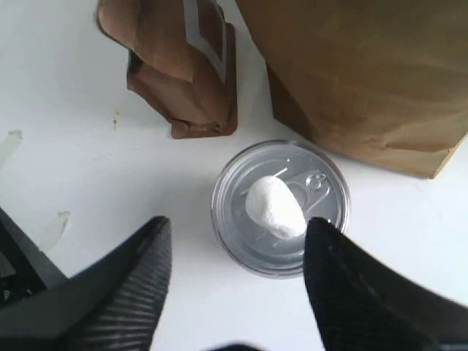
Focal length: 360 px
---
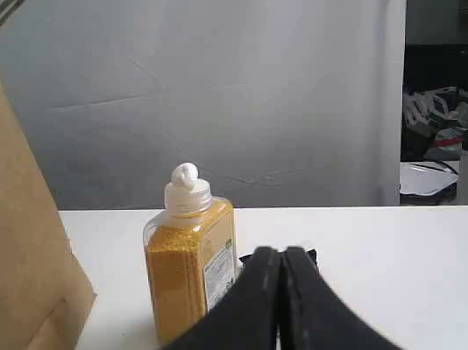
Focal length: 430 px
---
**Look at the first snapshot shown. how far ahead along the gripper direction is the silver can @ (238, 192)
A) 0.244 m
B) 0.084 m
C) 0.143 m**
B

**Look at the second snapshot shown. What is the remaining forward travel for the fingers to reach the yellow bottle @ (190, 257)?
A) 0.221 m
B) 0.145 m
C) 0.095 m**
A

